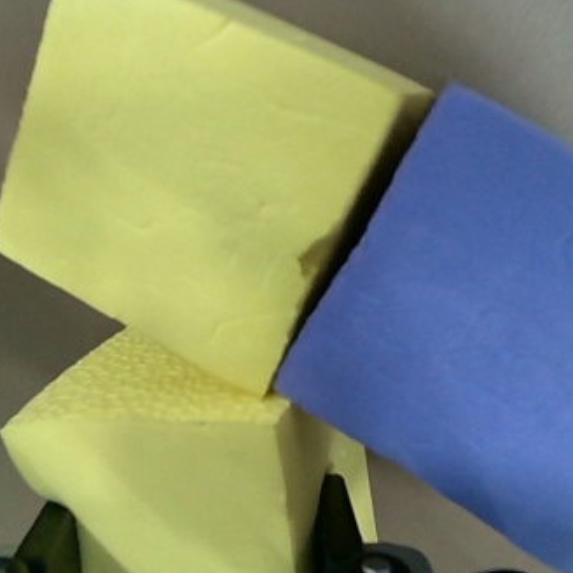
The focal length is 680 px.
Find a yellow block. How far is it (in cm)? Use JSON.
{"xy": [201, 142], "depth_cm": 11.1}
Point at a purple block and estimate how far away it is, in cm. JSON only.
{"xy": [535, 334], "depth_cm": 10.1}
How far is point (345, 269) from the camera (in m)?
0.108
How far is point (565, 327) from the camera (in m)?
0.099
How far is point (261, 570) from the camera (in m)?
0.123
